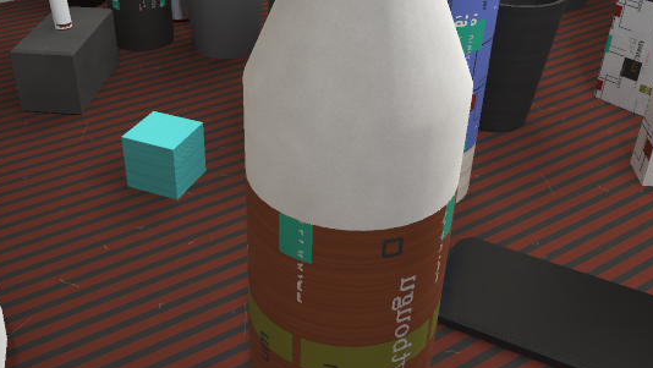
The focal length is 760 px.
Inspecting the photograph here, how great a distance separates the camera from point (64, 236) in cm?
47.2

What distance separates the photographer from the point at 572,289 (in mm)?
437

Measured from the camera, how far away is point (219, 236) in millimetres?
478

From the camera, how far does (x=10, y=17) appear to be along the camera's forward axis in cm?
76.9

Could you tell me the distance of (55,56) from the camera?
572mm

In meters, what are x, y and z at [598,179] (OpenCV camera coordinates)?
(0.194, -0.004, 0.550)

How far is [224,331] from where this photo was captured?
16.09 inches

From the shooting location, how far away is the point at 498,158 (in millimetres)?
569

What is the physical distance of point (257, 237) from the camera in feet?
0.870

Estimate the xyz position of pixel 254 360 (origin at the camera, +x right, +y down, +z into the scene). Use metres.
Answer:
(-0.029, 0.071, 0.305)

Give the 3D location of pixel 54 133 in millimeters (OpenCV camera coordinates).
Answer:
(-210, -39, 576)

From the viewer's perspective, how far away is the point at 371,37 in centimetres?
21.5
